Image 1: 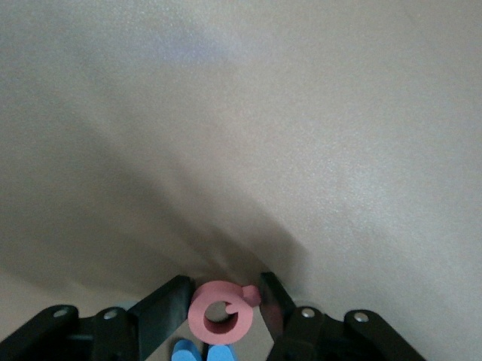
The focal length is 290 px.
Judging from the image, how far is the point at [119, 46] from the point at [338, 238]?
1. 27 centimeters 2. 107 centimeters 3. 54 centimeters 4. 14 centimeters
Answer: 4.
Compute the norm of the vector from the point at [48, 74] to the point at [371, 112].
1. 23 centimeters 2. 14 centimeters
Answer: 2.
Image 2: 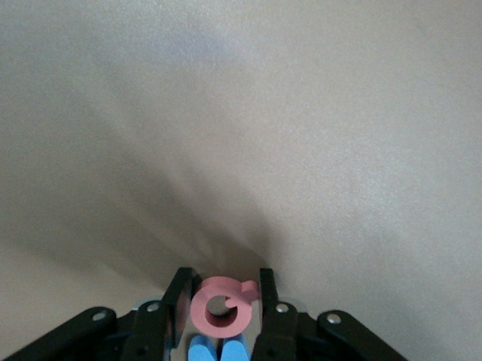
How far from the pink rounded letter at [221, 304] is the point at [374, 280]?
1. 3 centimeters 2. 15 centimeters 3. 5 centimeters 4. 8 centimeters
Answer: 4.
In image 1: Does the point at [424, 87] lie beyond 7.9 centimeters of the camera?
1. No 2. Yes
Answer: 2.
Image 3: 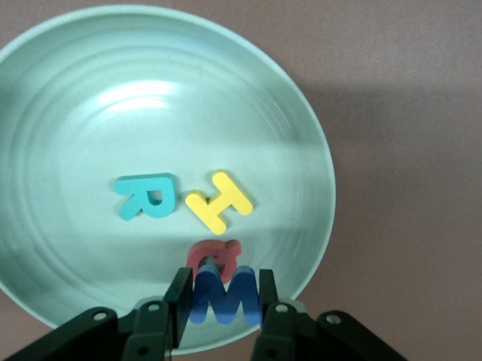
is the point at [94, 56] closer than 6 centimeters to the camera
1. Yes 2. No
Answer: 2.
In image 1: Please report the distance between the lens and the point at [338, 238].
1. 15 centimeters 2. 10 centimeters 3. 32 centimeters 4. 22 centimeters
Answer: 1.
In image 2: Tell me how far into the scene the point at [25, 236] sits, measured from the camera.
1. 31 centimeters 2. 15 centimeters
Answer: 2.
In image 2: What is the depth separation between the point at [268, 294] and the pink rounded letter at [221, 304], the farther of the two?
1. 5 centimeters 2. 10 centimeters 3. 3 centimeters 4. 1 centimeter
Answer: 3.
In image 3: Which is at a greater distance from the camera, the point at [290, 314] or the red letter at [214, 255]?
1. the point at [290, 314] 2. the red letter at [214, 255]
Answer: 2.
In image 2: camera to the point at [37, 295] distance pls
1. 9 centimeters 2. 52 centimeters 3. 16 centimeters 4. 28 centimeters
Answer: 3.
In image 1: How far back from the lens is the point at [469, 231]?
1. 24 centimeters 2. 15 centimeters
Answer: 2.
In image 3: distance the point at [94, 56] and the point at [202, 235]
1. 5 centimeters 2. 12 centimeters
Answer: 2.
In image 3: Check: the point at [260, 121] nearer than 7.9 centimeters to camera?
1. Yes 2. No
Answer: 2.
